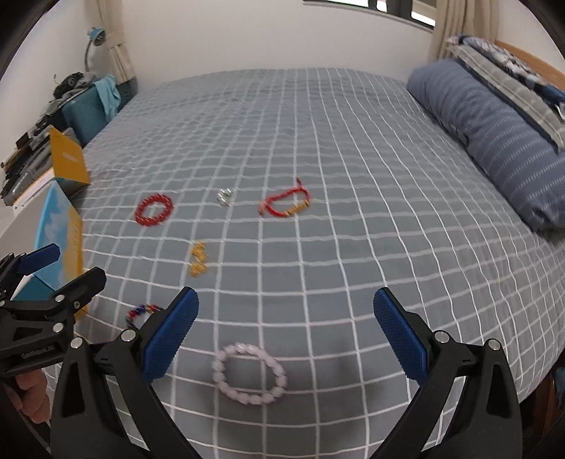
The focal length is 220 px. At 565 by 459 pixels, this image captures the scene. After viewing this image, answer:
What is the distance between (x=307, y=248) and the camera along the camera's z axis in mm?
272

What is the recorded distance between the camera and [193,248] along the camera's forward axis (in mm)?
270

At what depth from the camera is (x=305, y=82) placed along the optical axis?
762 mm

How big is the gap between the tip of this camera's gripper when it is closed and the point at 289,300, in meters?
0.108

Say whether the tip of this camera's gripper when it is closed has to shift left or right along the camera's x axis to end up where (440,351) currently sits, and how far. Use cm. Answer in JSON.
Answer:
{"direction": "right", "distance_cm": 5.3}

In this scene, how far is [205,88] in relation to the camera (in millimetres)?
762

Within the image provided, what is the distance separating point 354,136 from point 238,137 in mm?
294

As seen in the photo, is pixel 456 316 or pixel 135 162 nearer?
pixel 456 316

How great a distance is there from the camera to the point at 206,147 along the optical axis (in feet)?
1.523

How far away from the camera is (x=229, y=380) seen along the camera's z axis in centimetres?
17.3

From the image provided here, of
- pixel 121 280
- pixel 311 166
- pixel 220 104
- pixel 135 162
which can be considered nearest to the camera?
pixel 121 280

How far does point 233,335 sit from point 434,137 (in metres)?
0.767

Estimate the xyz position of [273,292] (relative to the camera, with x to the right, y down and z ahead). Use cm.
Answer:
(-1.6, 6.9, 23.5)

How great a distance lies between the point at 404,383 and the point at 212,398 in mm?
196

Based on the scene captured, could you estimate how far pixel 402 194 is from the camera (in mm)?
349

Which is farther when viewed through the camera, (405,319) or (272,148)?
(272,148)

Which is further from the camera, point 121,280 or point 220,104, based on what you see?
point 220,104

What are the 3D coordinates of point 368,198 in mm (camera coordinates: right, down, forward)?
(132, -51, 336)

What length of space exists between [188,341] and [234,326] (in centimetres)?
5.7

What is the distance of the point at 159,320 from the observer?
0.236 ft

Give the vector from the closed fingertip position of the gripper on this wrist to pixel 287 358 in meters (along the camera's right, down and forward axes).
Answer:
(-0.002, 0.092, 0.061)

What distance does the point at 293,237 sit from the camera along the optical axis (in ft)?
0.926

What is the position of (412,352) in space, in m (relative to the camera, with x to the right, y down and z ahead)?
(0.048, 0.047, 0.064)

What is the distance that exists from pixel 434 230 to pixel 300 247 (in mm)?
220

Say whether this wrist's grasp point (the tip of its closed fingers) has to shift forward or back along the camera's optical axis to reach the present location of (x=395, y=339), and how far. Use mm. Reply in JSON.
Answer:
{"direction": "back", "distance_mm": 49}

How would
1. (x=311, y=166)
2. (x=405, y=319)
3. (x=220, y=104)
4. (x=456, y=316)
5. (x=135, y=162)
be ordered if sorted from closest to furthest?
1. (x=405, y=319)
2. (x=456, y=316)
3. (x=311, y=166)
4. (x=135, y=162)
5. (x=220, y=104)

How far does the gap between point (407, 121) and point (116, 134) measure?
1105 millimetres
